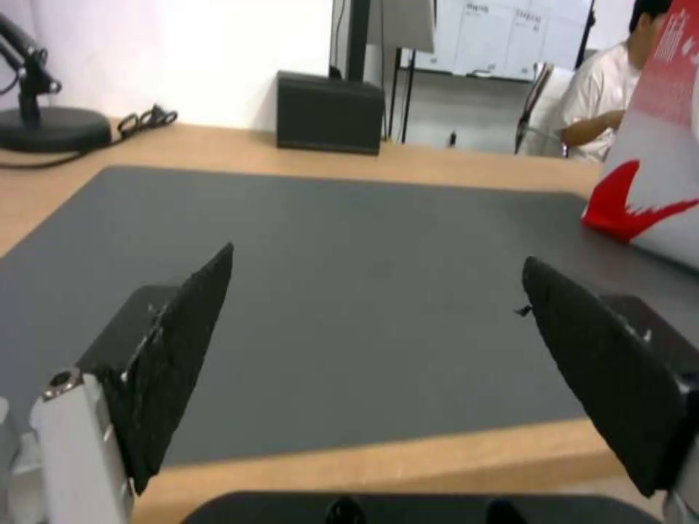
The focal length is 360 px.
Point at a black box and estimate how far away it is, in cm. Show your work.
Pixel: (324, 113)
Endpoints: (278, 109), (382, 116)
Size in the image = sqrt((382 - 278)^2 + (116 - 109)^2) = 104 px
Physical size: about 19.6 cm
Depth = focal length * physical size / size in the image = 360 * 19.6 / 104 = 67.8 cm
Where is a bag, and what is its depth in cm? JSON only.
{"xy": [644, 201], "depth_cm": 45.2}
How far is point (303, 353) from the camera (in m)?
0.26
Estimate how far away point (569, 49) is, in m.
3.24
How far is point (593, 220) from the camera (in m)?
0.53
